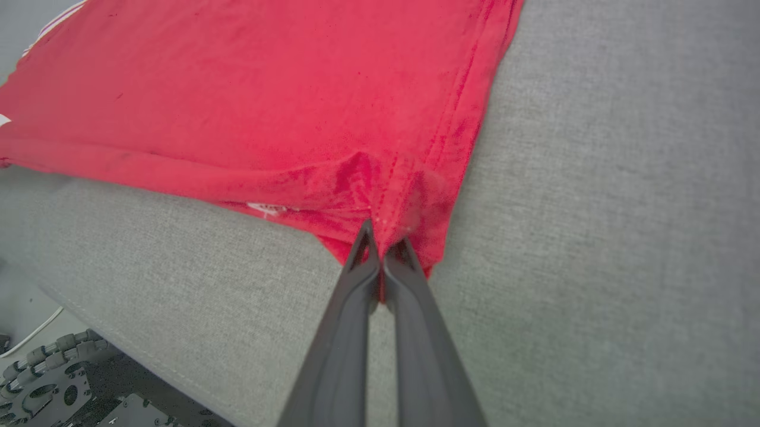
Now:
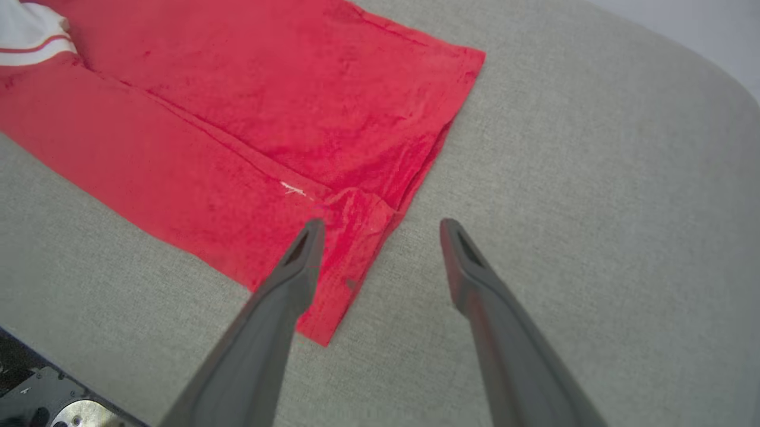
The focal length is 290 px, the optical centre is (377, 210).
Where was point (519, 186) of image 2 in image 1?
[663, 17]
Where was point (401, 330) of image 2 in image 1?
[558, 215]
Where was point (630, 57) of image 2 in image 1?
out of view
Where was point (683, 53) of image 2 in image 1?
out of view
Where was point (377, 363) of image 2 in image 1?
[533, 267]
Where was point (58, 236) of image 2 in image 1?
[125, 191]
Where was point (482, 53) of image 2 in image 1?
out of view
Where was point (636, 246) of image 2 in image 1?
out of view
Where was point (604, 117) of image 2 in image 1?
out of view
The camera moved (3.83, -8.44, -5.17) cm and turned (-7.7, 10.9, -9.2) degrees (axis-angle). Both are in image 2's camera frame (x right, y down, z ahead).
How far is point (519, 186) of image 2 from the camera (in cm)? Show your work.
In image 1: (663, 17)
Lens distortion: too large to triangulate
Depth by eye ~ 21.3 cm
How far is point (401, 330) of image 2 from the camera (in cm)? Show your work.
In image 1: (558, 215)
Lens distortion: small
Without the rotation = (558, 215) rotated by (7.7, -10.9, 9.2) degrees = (489, 199)
Disparity in y = 199 - 330 = -131 px
Pixels from centre = 199 - 210 = -11 px
Depth = (focal length * move down - pixels from centre * move ahead) / disparity = (290 * (-8.44) - (-11) * (-5.17)) / (-131) = (-2447.6 - 56.87) / (-131) = -2504.47 / (-131) = 19.1 cm
